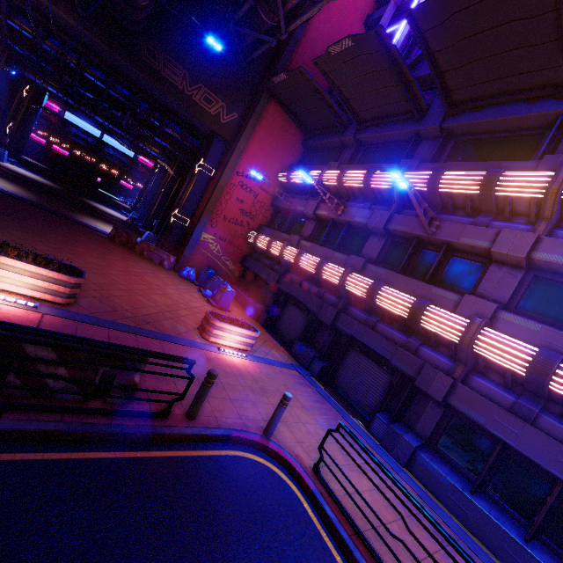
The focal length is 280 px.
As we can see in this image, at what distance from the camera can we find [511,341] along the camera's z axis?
714cm

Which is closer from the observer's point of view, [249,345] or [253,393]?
[253,393]

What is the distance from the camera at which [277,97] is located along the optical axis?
57.4 feet

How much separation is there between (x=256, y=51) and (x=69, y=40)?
10.4 meters

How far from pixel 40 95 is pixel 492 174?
47.4 m

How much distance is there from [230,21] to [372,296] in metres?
16.5

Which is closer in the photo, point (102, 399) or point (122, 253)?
point (102, 399)

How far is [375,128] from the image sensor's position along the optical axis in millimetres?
14633

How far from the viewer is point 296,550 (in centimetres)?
438

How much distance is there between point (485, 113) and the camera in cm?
1041

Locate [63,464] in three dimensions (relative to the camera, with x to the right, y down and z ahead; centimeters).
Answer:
(-300, 251, 387)

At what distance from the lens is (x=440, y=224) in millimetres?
10148

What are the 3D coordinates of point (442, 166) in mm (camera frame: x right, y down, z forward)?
(6263, -4454, 10922)

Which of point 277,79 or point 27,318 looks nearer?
point 27,318

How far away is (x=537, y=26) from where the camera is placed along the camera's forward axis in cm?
774

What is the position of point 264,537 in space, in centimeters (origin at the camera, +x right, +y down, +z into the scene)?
(-26, 393, 431)

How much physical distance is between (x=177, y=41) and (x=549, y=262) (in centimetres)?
2039

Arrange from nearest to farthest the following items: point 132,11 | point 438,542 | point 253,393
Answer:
point 438,542 < point 253,393 < point 132,11

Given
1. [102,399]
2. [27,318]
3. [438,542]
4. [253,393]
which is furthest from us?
[253,393]

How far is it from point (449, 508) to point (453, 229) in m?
8.23

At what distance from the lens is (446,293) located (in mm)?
9188

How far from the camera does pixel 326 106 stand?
626 inches

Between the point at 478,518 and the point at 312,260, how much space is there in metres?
10.2
